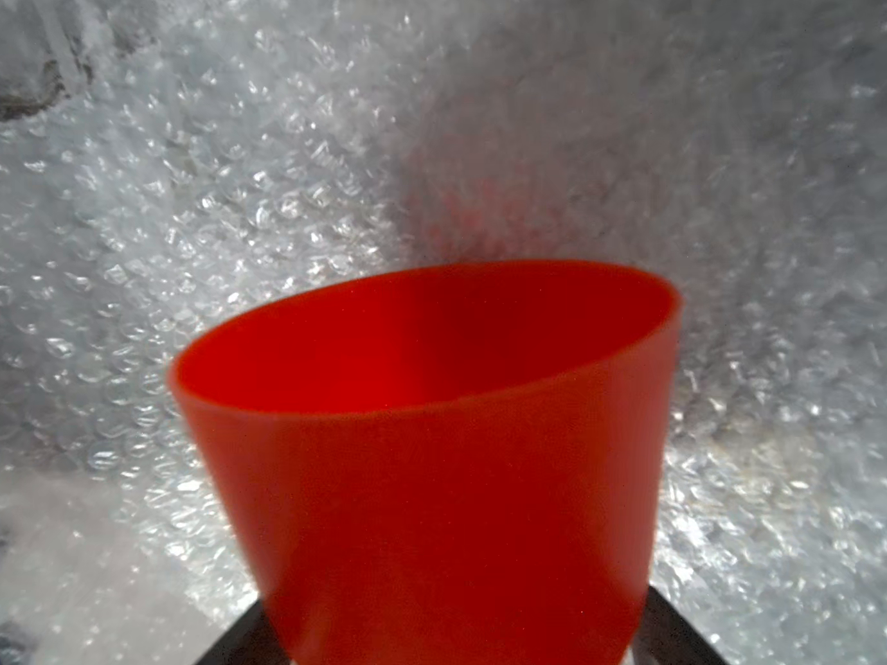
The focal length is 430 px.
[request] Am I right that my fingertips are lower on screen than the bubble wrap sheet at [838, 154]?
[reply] yes
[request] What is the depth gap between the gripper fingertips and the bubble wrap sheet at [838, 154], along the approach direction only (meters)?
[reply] 0.041
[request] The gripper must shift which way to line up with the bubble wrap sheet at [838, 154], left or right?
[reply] right
